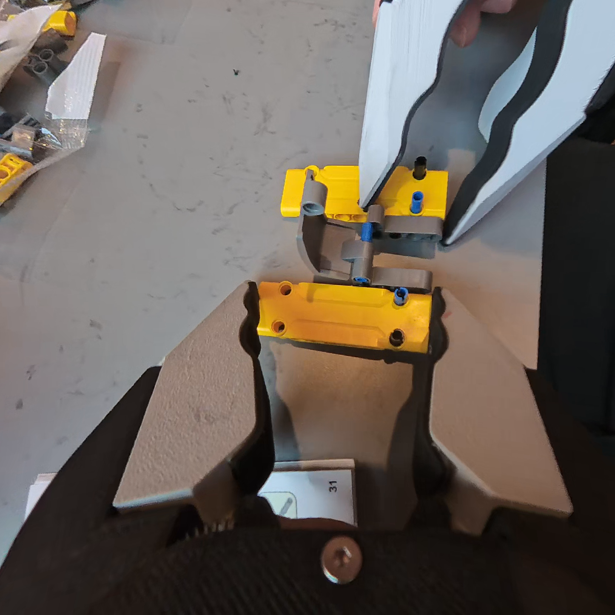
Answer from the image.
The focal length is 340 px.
Operator: How far into the scene is the booklet at pixel (312, 491), counting from the camera? Roughly is fine.
Robot: 5 inches
Operator: How far into the scene is the grey beam at pixel (416, 226), counting from the camera? Roughly is fine.
Robot: 5 inches
Operator: How far into the scene is the yellow block at pixel (341, 319), counting from the camera? Roughly is fine.
Robot: 5 inches
Operator: How far into the scene is the surface at (276, 443), counting from the camera? Roughly is fine.
Robot: 5 inches
Operator: How far into the scene is the surface at (580, 15), counting from the camera? Roughly is fine.
Robot: 4 inches
Operator: How far into the scene is the grey bench at pixel (202, 133), counting from the camera? Roughly is fine.
Robot: 7 inches
Operator: Looking at this photo, what's the depth of the surface at (115, 125)? Roughly is fine.
Robot: 7 inches
Operator: Estimate the camera's range to the surface at (127, 458). Roughly is fine.
Robot: 3 inches
